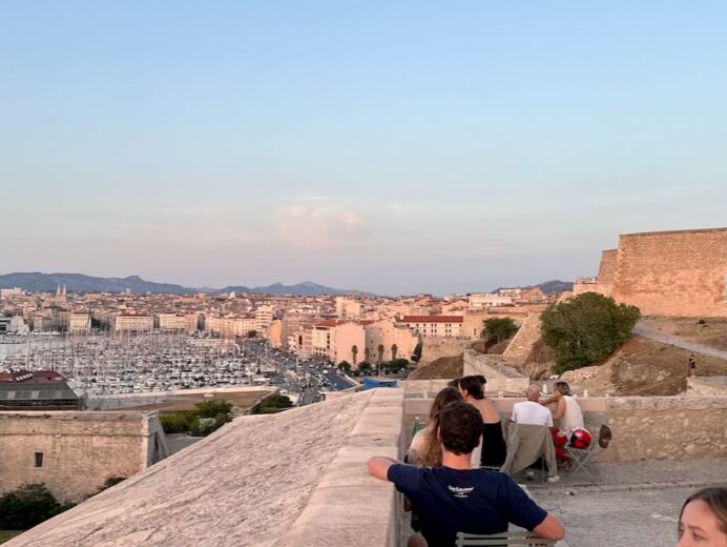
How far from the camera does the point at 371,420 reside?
6.07m

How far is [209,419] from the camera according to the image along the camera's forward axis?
37603 millimetres

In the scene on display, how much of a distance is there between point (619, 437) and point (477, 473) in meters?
6.28

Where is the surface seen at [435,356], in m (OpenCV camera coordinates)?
(6.51, 7.46, 64.69)

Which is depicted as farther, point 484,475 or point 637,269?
point 637,269

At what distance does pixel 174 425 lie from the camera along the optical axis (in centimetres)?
3551

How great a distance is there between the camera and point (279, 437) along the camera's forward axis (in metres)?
7.09

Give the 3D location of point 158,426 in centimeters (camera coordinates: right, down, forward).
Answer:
(-778, 585, 2796)

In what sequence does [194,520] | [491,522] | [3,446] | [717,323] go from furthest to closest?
[717,323] > [3,446] > [194,520] > [491,522]

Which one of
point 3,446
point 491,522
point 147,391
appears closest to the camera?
point 491,522

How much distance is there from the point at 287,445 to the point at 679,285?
43.1 metres

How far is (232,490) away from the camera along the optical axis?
4.90 metres

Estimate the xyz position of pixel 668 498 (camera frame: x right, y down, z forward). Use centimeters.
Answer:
(299, 220, 678)

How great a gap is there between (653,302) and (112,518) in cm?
4460

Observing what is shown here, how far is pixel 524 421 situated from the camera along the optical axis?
23.8ft

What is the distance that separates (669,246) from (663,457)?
39.1 meters

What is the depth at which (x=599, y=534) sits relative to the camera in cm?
559

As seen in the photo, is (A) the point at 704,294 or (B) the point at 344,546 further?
(A) the point at 704,294

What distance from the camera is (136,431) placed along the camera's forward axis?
26520 millimetres

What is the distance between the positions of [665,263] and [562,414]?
40.3 metres

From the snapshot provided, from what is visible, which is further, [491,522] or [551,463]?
[551,463]

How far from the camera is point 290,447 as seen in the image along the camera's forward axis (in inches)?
242

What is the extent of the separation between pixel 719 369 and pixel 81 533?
934 inches
